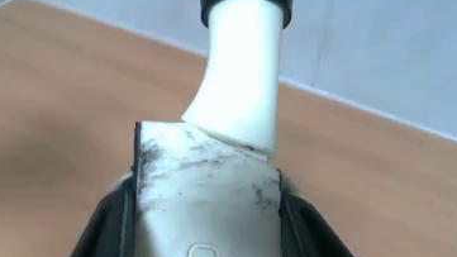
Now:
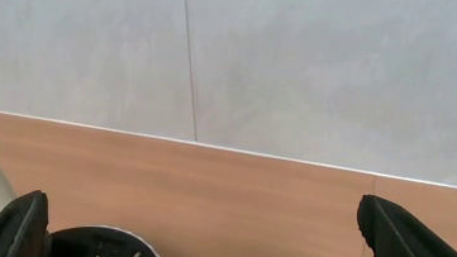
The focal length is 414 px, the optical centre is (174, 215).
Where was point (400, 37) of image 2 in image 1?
out of view
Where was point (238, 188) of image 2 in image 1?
[350, 144]
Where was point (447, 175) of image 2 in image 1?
out of view
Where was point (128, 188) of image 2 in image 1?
hidden
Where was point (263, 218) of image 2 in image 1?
[374, 182]
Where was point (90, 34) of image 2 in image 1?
out of view
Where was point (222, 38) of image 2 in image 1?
out of view
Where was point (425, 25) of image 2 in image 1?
out of view
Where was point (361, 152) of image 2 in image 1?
out of view
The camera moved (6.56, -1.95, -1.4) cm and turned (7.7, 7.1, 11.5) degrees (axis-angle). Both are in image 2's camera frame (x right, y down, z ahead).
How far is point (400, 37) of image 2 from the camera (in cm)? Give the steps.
Match in image 1: out of view, so can't triangulate
Depth ≈ 50.2 cm
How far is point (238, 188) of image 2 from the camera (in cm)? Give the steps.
Match in image 1: (350, 144)
Lens distortion: small
With the camera's turn undone = (350, 144) rotated by (-7.7, -7.1, -11.5) degrees = (279, 175)
Parallax in x = 279 − 238 = 41 px
Pixels from centre = 279 − 174 = 105 px
Depth = (focal length × move right − pixels from centre × move ahead) / parallax = (414 × 6.56 − 105 × (-1.4)) / 41 = (2715.84 − (-147)) / 41 = 2862.84 / 41 = 69.8 cm
